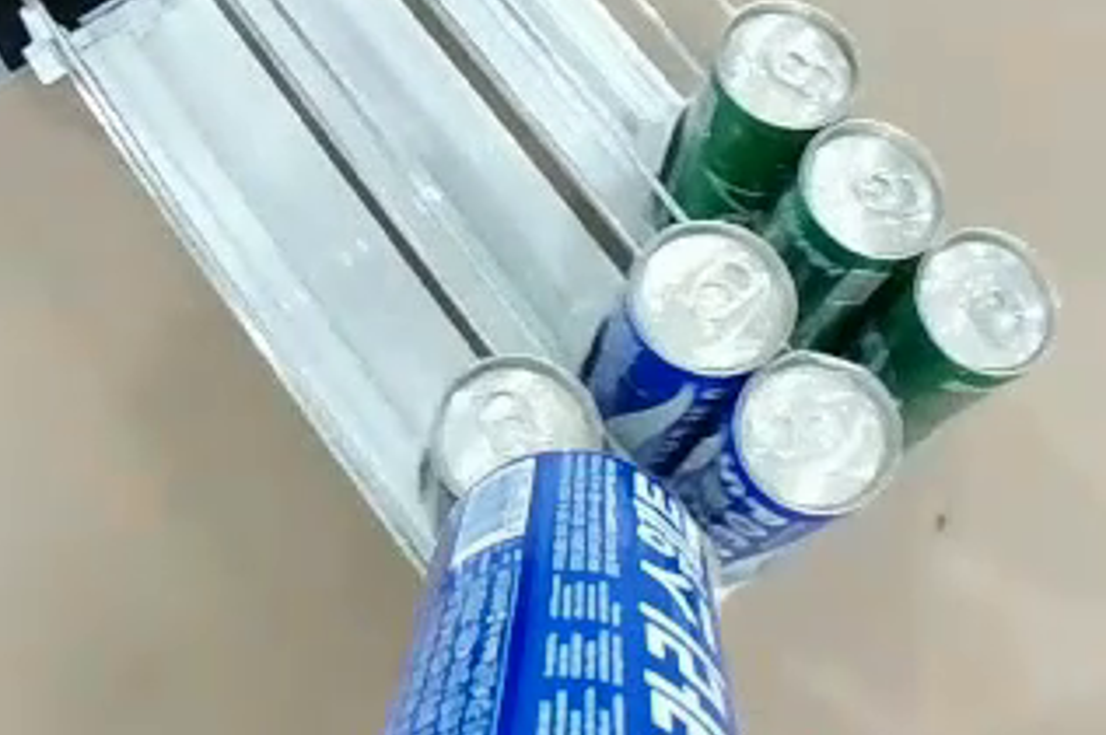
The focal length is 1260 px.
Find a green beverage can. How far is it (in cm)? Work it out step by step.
Location: (859, 211)
Endpoints: (796, 184), (889, 274)
Span in pixels = sqrt((889 - 796)**2 + (274 - 184)**2) = 129 px
Real span ~ 4.2 cm
Depth = focal length * real span / span in pixels = 1260 * 4.2 / 129 = 41.0 cm
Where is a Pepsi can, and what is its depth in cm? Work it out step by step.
Location: (806, 453)
Endpoints: (745, 385), (832, 520)
Span in pixels = sqrt((832 - 745)**2 + (520 - 385)**2) = 161 px
Real span ~ 4.8 cm
Depth = focal length * real span / span in pixels = 1260 * 4.8 / 161 = 37.6 cm
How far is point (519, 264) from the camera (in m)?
0.526
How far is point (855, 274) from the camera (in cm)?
40.7
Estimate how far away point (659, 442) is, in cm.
43.7
